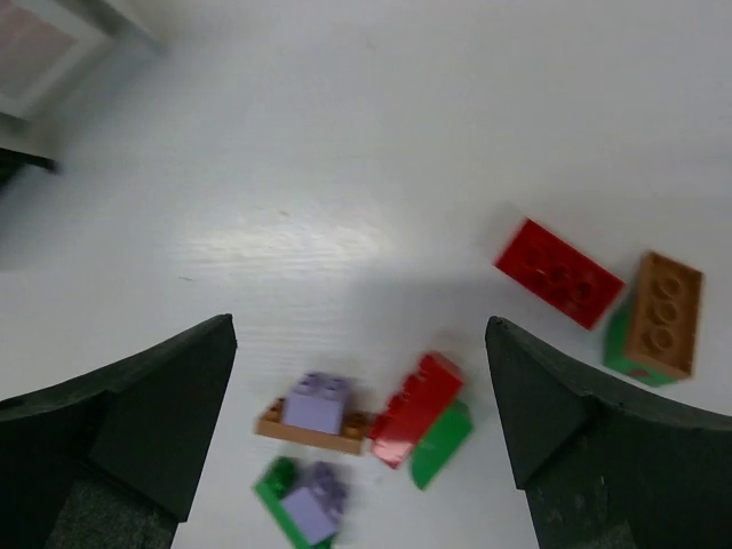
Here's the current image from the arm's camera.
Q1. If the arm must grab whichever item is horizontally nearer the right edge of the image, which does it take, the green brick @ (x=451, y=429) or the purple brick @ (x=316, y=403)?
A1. the green brick

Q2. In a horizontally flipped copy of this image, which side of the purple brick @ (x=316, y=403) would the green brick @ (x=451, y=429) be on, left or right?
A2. left

